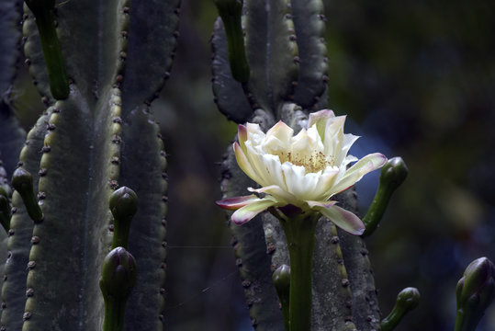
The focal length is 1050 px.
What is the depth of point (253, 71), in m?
1.090
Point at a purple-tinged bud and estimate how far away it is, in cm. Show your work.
Position in the image: (122, 214)
Edges: (119, 245), (125, 187)
Span in pixels = sqrt((125 - 119)^2 + (245 - 187)^2) = 58 px
True span: about 4.8 cm
Distance from the camera = focal length * true span / span in pixels = 1050 * 4.8 / 58 = 86.9 cm
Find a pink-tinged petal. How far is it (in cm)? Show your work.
Position in the image: (359, 171)
Edges: (332, 190), (382, 154)
Span in pixels = sqrt((382 - 332)^2 + (190 - 154)^2) = 62 px
True span: about 4.8 cm
Distance from the camera = focal length * true span / span in pixels = 1050 * 4.8 / 62 = 81.3 cm
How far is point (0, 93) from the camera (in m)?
1.187
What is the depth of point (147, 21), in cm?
107.9
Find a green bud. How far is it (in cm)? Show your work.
Position in the image: (385, 192)
Edges: (364, 236), (400, 157)
Span in pixels = sqrt((400 - 364)^2 + (236 - 157)^2) = 87 px
True span: about 7.8 cm
Distance from the camera = focal length * true span / span in pixels = 1050 * 7.8 / 87 = 94.1 cm
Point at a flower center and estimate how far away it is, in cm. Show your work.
Position in the image: (306, 160)
Edges: (276, 154), (331, 165)
Span in pixels = sqrt((331 - 276)^2 + (165 - 154)^2) = 56 px
True span: about 4.4 cm
Distance from the camera = focal length * true span / span in pixels = 1050 * 4.4 / 56 = 82.5 cm
